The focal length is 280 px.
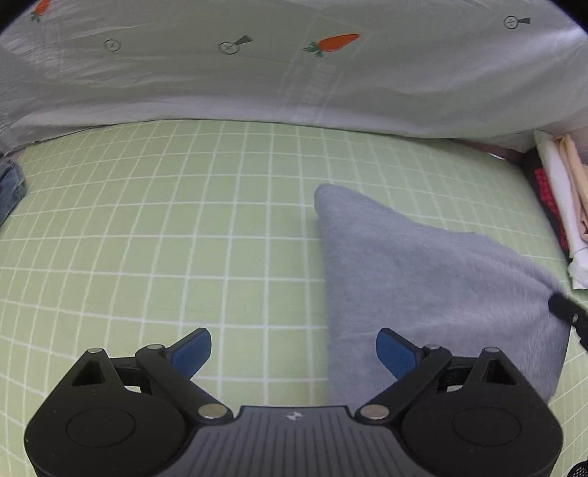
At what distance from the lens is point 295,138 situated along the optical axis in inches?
14.75

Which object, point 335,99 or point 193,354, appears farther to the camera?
point 335,99

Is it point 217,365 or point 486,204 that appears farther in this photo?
point 486,204

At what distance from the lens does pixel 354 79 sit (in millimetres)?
333

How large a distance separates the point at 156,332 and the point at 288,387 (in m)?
0.122

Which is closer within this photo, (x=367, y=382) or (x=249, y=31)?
(x=367, y=382)

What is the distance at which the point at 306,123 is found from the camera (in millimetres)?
396

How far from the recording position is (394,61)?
0.963ft

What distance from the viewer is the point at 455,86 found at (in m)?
0.300

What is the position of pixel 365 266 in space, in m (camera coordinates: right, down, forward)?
(0.060, 0.005, 0.221)

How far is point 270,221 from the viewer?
285mm

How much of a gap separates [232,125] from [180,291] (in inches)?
11.09

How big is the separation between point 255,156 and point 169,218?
14.6cm

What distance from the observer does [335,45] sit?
0.923 feet

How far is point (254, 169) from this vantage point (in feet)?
1.077

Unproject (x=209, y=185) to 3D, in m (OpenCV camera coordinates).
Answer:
(-0.102, -0.092, 0.306)

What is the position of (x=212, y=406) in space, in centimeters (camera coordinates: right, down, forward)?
(-2.1, 3.7, 6.0)

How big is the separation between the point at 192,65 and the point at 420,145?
0.409 meters

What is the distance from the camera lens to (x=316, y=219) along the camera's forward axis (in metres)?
0.290

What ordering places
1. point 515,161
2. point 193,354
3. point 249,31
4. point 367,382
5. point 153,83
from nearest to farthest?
1. point 193,354
2. point 367,382
3. point 249,31
4. point 153,83
5. point 515,161

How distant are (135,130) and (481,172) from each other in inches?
25.32

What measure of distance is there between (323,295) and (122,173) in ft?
1.021

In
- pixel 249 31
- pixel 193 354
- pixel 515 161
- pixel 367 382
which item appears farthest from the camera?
pixel 515 161
